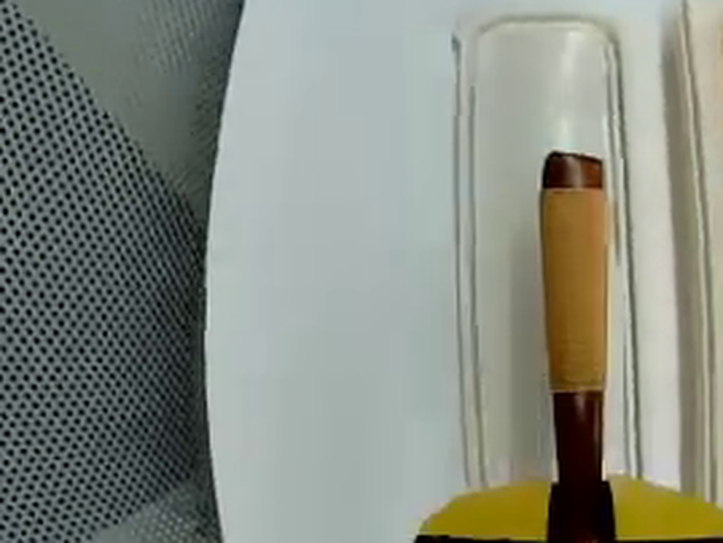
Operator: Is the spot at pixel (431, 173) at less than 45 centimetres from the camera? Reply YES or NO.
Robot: YES
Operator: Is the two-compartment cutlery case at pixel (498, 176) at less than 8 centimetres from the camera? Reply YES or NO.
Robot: NO
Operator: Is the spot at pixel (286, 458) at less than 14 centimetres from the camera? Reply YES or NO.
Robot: NO
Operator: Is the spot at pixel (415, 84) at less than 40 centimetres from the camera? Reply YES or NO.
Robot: YES
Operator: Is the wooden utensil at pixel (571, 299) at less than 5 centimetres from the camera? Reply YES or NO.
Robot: NO
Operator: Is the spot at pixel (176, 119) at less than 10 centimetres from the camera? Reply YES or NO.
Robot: NO
